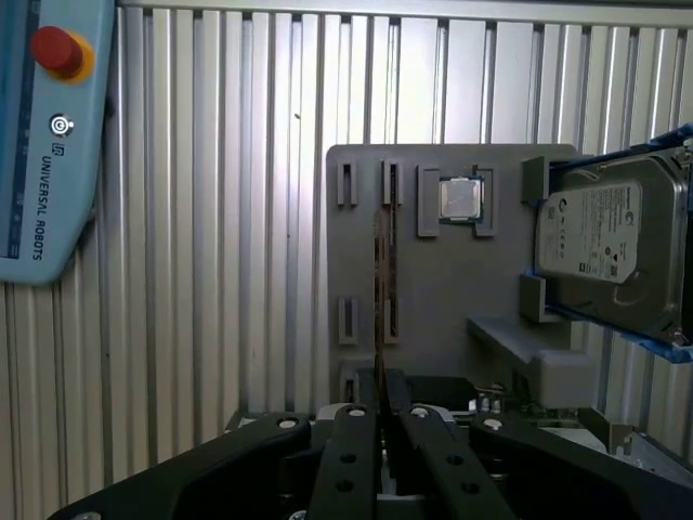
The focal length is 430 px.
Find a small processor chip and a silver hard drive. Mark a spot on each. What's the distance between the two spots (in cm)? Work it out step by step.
Small processor chip: pixel (461, 198), depth ≈ 34.1 cm
Silver hard drive: pixel (611, 245), depth ≈ 25.7 cm
Gap across the image ≈ 8.0 cm
Depth gap = 34.1 - 25.7 = 8.4 cm
Total distance = √(gap across the image² + depth gap²) = √(8.0² + 8.4²) = 11.6 cm
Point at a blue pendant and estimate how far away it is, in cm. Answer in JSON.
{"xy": [49, 141], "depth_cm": 31.6}
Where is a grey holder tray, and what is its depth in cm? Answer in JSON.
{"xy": [454, 293], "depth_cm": 35.7}
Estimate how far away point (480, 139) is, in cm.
35.3
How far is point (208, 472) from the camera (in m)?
0.090
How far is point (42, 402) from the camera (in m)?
0.368
